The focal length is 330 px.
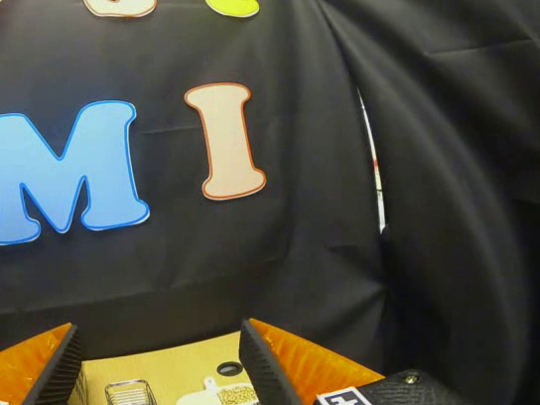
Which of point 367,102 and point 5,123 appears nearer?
point 5,123

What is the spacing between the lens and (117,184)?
582 mm

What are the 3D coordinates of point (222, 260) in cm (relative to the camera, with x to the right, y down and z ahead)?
(-10.5, 15.3, 72.2)

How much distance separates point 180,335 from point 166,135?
0.52 metres

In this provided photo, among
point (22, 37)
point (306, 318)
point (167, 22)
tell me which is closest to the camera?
point (22, 37)

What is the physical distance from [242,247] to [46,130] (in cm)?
53.1

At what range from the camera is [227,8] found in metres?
0.74

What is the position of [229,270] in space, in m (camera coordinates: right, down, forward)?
(-0.089, 0.182, 0.734)

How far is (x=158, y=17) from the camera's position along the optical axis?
629 mm

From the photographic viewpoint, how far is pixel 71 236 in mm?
527

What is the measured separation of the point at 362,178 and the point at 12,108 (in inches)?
33.47

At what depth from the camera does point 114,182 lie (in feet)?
1.90

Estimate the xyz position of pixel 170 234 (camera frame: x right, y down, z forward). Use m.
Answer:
(-0.210, 0.080, 0.651)

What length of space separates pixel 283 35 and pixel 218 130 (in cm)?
42.5

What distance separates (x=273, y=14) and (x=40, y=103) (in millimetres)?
738

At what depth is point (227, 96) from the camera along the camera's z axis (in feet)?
2.38

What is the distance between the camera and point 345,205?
840mm

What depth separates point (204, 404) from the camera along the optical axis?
1.505 ft

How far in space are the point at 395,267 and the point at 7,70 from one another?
3.520ft

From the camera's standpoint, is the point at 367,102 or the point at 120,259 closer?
the point at 120,259

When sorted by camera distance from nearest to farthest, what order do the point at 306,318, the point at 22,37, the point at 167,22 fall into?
the point at 22,37 < the point at 167,22 < the point at 306,318

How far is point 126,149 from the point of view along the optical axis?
59.2 cm
